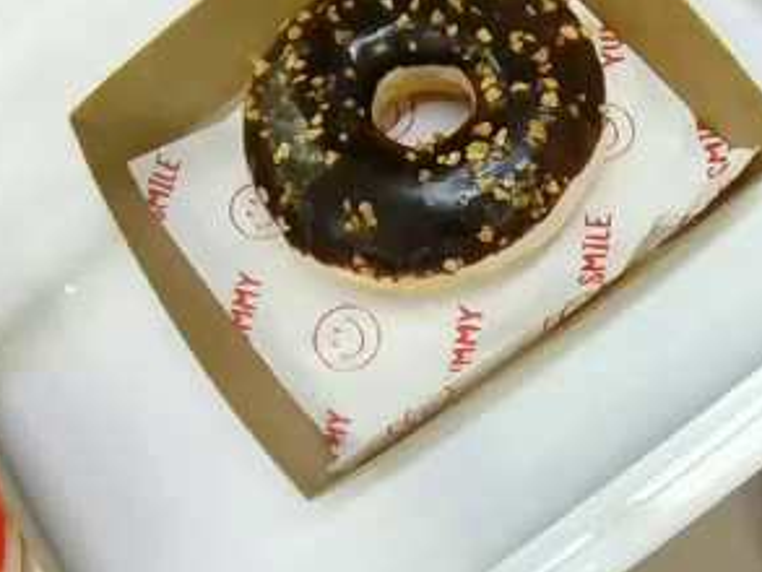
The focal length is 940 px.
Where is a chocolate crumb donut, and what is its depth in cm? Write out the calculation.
Location: (477, 27)
Endpoints: (274, 213), (582, 29)
Size in pixels = sqrt((582 - 274)^2 + (213 - 29)^2) = 359 px
True size ≈ 8.7 cm
Depth = focal length * true size / size in pixels = 940 * 8.7 / 359 = 22.8 cm
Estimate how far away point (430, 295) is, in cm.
24.1
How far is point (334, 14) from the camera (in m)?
0.226
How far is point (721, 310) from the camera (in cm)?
23.0
